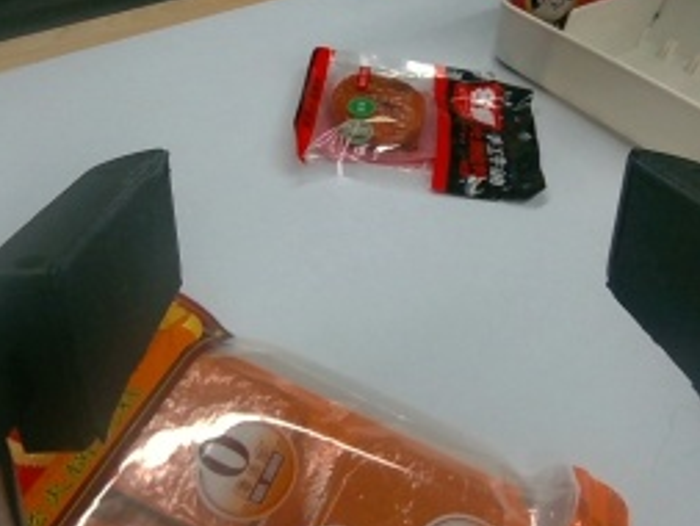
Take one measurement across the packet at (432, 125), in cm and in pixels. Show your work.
Actual size ≈ 15.1 cm
Endpoints: (303, 96), (537, 150)
Size in pixels = √((537 − 303)² + (150 − 96)²) = 240 px
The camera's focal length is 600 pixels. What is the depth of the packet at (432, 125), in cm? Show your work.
Depth = focal length × actual size ÷ size in pixels = 600 × 15.1 ÷ 240 = 37.8 cm
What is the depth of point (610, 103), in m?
0.390
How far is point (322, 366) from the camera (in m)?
0.264
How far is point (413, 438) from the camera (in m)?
0.236
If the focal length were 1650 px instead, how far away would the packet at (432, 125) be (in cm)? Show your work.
Depth = focal length × actual size ÷ size in pixels = 1650 × 15.1 ÷ 240 = 103.8 cm
